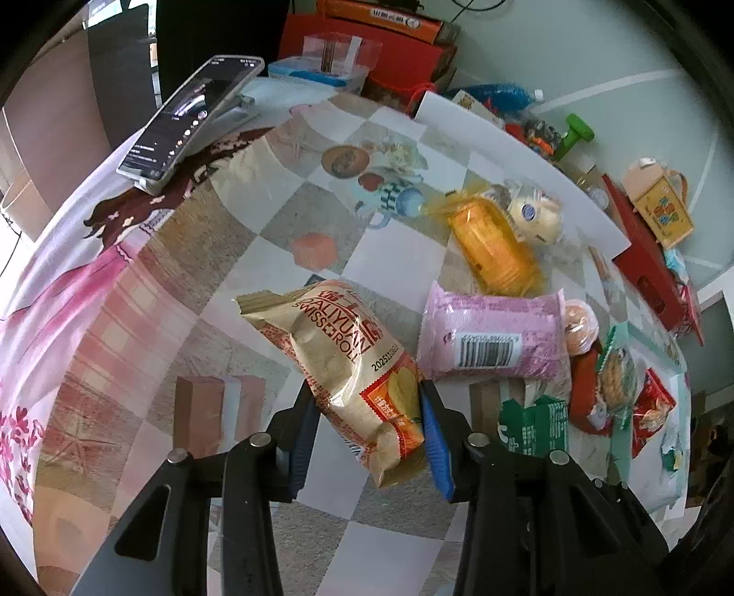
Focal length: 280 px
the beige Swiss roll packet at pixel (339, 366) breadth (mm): 39
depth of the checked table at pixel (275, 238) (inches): 6.9
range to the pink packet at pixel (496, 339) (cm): 14.5
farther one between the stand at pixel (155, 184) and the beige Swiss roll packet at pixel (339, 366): stand
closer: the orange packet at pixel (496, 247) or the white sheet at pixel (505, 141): orange packet
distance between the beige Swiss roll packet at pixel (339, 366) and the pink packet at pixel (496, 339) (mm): 93
